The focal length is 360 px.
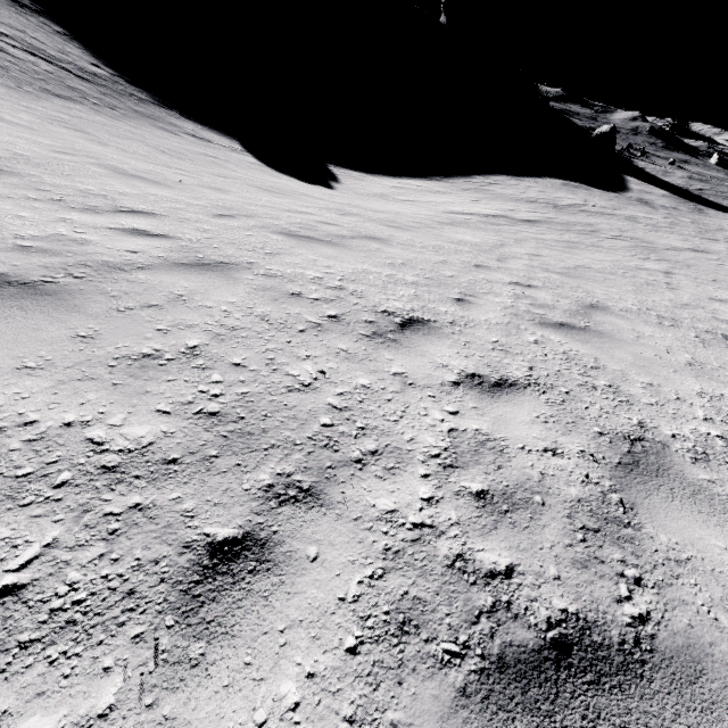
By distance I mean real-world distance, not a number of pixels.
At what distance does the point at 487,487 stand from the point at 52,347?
105 inches

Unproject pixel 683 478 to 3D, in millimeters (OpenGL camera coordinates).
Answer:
(2200, -788, -2510)

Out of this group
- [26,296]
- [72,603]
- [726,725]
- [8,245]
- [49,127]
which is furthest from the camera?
[49,127]

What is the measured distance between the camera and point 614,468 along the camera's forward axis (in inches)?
96.5

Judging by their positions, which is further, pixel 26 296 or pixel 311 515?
pixel 26 296

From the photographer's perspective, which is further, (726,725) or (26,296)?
(26,296)

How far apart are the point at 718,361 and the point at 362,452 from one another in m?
5.46

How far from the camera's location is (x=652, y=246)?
1559cm

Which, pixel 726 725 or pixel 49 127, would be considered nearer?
pixel 726 725

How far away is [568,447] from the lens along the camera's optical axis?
8.32ft

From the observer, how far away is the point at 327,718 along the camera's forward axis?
1.12m

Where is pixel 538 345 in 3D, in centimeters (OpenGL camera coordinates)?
(193, 21, -402)

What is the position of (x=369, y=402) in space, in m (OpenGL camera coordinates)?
(0.04, -0.26, -2.50)

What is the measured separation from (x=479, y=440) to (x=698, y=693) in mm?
1361

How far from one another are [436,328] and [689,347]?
13.1 feet

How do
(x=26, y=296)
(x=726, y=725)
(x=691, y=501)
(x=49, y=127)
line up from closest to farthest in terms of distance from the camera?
1. (x=726, y=725)
2. (x=691, y=501)
3. (x=26, y=296)
4. (x=49, y=127)

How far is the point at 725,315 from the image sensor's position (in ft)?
23.8

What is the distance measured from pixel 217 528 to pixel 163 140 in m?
17.0

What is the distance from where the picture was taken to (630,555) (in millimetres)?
1866

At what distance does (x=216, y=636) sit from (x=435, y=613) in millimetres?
807

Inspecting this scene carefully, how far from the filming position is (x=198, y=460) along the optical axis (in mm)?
1780

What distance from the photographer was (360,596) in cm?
143

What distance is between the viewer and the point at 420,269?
586cm
